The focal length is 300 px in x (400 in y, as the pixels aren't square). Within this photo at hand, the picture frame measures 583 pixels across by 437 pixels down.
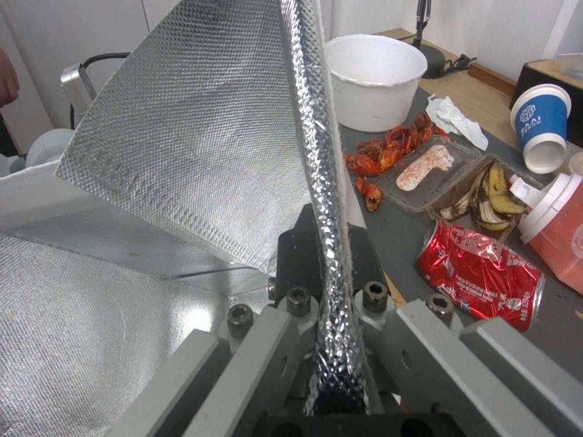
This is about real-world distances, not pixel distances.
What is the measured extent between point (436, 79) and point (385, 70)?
18.1 cm

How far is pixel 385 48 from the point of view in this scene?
669 millimetres

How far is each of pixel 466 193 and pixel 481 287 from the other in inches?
6.19

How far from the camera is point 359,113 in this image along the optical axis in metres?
0.57

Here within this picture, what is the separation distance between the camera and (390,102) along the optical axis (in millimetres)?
561

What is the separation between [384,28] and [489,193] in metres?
0.87

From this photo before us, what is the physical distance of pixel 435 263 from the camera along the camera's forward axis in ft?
1.23

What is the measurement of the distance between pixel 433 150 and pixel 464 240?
186 millimetres

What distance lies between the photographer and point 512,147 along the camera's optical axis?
574 millimetres

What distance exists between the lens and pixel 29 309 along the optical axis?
0.21 metres

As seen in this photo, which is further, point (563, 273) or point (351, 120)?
point (351, 120)

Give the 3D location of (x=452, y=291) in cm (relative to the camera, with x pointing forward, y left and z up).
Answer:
(35.7, -19.5, -6.5)

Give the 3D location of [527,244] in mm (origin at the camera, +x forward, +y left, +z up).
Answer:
(408, -329, -25)

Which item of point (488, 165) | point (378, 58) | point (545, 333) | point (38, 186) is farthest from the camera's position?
point (378, 58)

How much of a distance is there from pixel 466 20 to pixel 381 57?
357 millimetres

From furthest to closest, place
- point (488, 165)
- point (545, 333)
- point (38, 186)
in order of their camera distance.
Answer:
point (488, 165)
point (545, 333)
point (38, 186)

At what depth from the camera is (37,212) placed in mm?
198

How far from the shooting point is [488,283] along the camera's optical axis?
0.35 metres

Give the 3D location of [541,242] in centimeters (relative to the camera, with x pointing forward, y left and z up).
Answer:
(38.3, -32.7, -2.2)

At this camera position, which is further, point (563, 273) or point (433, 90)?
point (433, 90)

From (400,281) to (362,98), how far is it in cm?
28.6

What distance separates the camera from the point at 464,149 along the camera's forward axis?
53.5 cm
